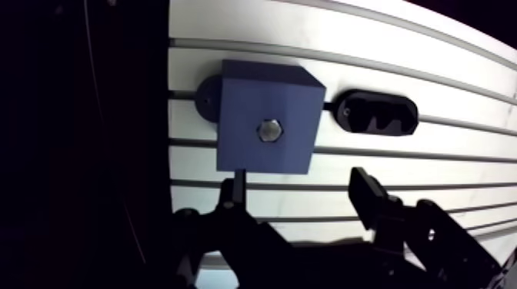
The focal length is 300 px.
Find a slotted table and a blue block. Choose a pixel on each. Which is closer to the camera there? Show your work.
Slotted table: at (431, 165), depth ≈ 33.9 cm
Blue block: at (297, 127), depth ≈ 21.8 cm
Compare the depths: 21.8 < 33.9
Closer: blue block
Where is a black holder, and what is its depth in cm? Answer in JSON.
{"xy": [376, 112], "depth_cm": 26.1}
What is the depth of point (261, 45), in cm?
26.2
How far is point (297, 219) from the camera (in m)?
0.361
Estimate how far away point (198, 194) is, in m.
0.327
